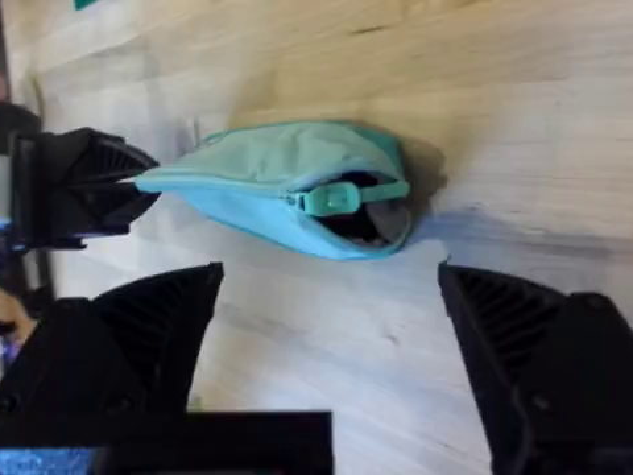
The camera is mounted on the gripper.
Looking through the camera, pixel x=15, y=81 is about 84.2 centimetres away.
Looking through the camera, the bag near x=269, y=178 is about 27.7 centimetres away.
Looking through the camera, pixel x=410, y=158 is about 30.8 centimetres away.
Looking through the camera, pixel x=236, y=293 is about 46.5 centimetres away.
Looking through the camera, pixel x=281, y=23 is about 37.3 centimetres away.
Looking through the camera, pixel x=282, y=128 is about 30.6 centimetres away.
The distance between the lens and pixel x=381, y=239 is 27.6 centimetres.
